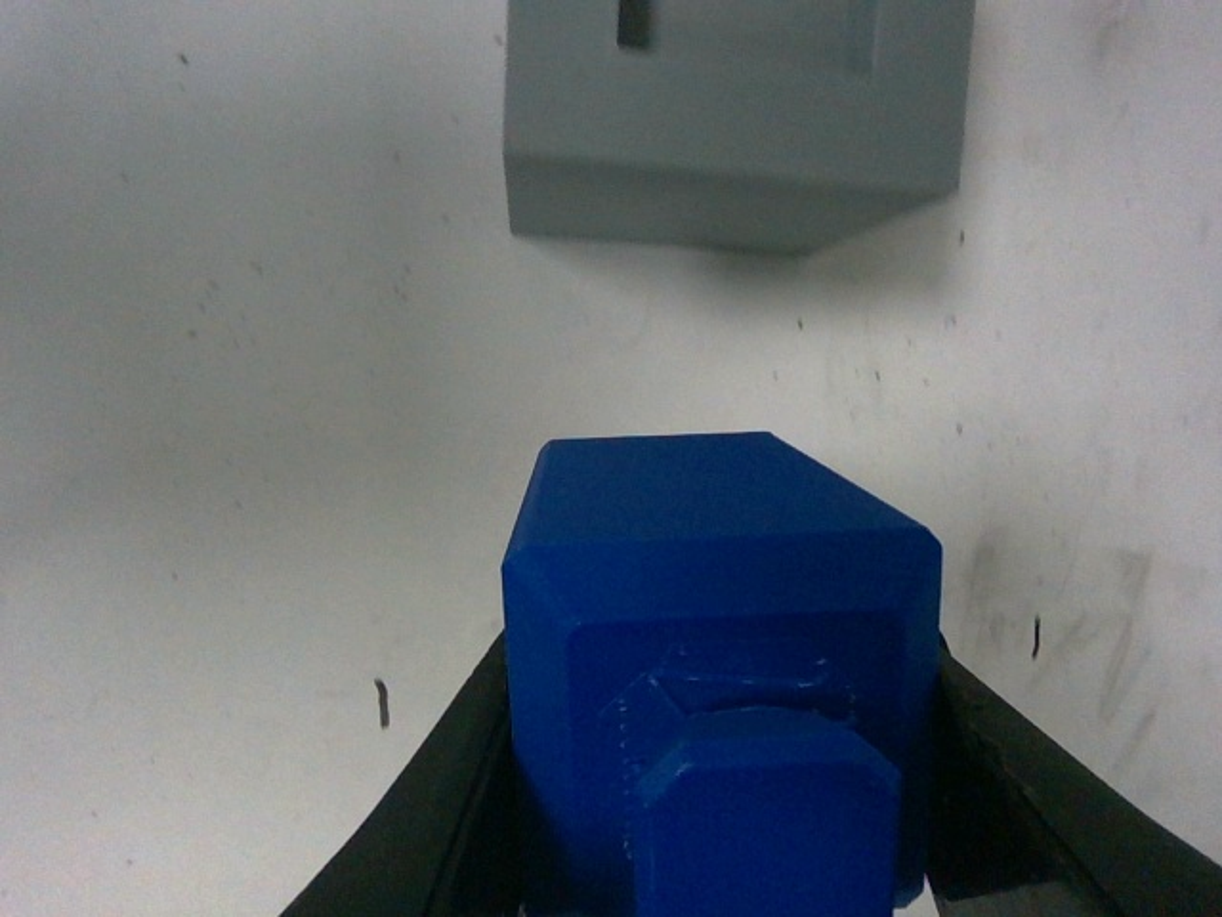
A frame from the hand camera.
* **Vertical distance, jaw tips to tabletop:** 0.127 meters
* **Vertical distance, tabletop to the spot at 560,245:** 0.000 meters
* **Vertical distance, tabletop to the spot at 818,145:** 0.076 meters
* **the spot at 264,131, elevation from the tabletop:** 0.000 meters
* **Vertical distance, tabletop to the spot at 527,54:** 0.074 meters
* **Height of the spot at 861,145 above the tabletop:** 0.076 meters
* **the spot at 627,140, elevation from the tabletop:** 0.075 meters
